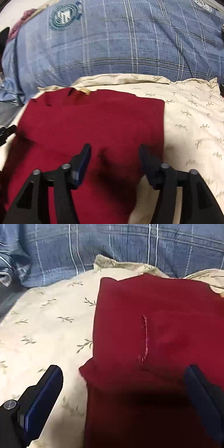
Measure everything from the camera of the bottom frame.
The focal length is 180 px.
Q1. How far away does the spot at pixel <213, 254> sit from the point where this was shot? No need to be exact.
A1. about 31 cm

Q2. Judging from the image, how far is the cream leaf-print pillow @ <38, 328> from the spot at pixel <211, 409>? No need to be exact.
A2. about 24 cm

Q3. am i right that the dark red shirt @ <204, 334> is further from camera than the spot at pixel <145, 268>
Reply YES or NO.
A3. NO

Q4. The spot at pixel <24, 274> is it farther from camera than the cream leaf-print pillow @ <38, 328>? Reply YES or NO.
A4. YES

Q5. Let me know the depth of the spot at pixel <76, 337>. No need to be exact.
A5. about 23 cm

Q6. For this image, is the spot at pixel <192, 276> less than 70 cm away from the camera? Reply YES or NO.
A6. YES

